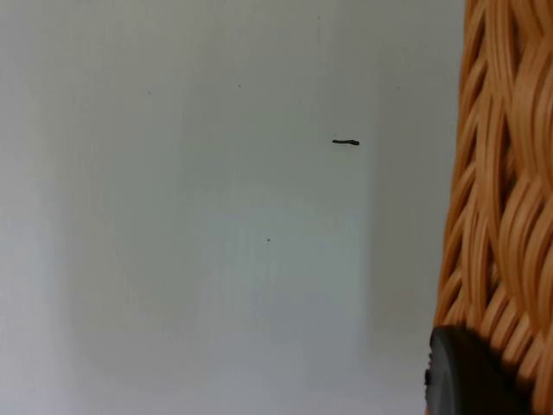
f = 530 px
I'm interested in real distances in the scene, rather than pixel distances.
The vector from the spot at pixel (405, 389) to the spot at pixel (393, 183) has a length of 12 centimetres.
From where the picture was taken, the spot at pixel (334, 379) is about 27 centimetres away.
The nearer to the camera, of the spot at pixel (381, 300) and the spot at pixel (192, 307), is the spot at pixel (192, 307).
Depth-wise, of the spot at pixel (306, 63) and the spot at pixel (405, 389), the nearer is the spot at pixel (306, 63).
Looking through the camera, the spot at pixel (473, 336) is about 13 centimetres away.
From the spot at pixel (192, 307) to the spot at pixel (334, 379) it is 9 centimetres.
From the spot at pixel (306, 63) to the spot at pixel (473, 336) it is 13 centimetres.
The spot at pixel (393, 183) sits 26 centimetres from the camera.
